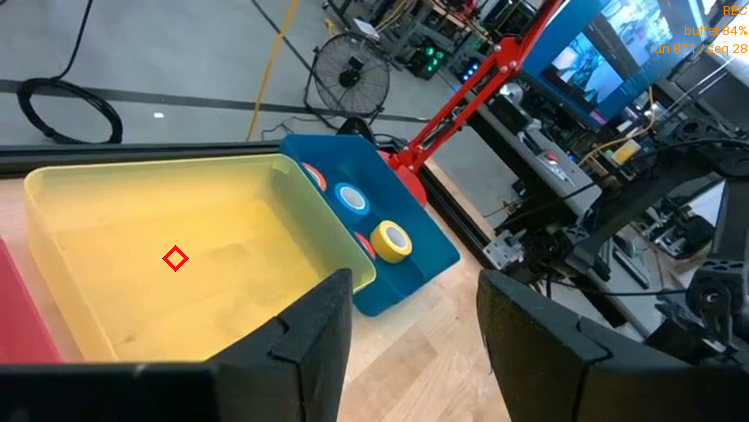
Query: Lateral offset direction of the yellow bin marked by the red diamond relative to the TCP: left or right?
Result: Left.
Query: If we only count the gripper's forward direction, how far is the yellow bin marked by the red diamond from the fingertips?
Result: 22 cm.
